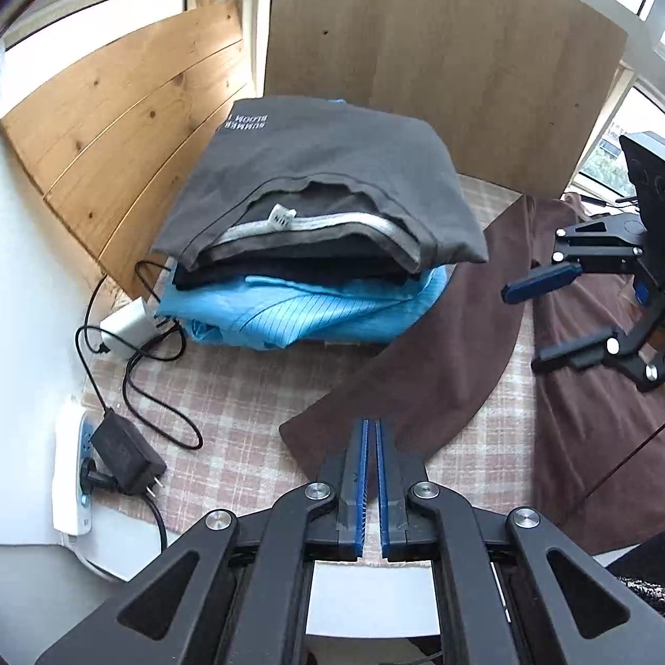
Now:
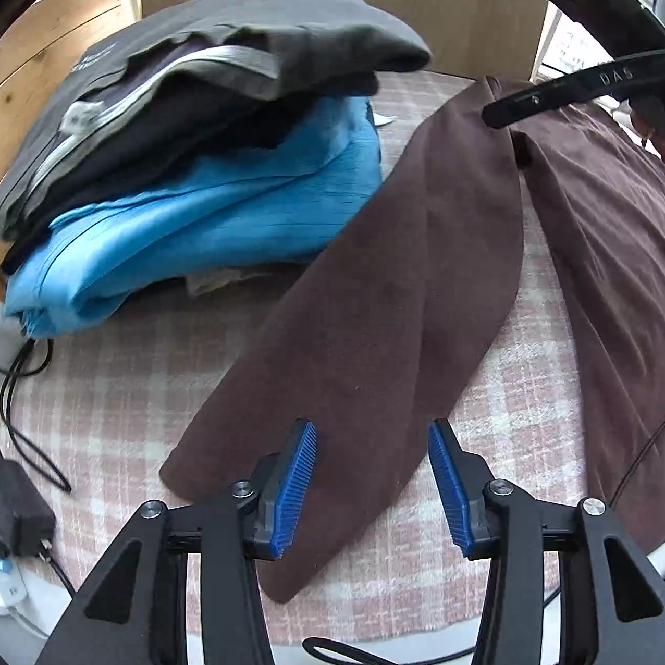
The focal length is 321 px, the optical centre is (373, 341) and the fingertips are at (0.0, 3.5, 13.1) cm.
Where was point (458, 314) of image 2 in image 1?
[469, 385]
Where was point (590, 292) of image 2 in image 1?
[552, 382]
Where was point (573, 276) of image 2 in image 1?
[544, 371]
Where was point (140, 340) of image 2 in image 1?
[274, 359]
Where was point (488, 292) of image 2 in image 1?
[488, 375]
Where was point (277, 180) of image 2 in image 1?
[395, 301]
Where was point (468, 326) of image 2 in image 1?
[469, 391]
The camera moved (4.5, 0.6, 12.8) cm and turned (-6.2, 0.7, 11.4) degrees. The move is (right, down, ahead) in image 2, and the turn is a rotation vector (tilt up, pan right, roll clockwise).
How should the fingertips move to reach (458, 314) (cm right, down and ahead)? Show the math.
Match in image 1: (469, 385)
Lens distortion: too large to triangulate
Depth: about 16.5 cm
Right of the camera = (x - centre x) * depth / focal length = (458 - 373) * 16.5 / 321 = 4.4 cm
Down from the camera = (y - centre y) * depth / focal length = (314 - 341) * 16.5 / 321 = -1.4 cm
From the fingertips = (right, down, depth) - fingertips = (4.4, -1.4, 16.5) - (0.0, 3.5, 13.1) = (4.4, -4.9, 3.4) cm
Between the fingers? no
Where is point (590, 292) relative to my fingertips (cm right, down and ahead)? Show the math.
Match in image 1: (552, 382)
Lens distortion: too large to triangulate
Depth: about 18.0 cm
Right of the camera: about 14.8 cm
Down from the camera: about -3.3 cm
From the fingertips = (right, down, depth) - fingertips = (14.8, -3.3, 18.0) - (0.0, 3.5, 13.1) = (14.8, -6.8, 4.9) cm
Between the fingers? no
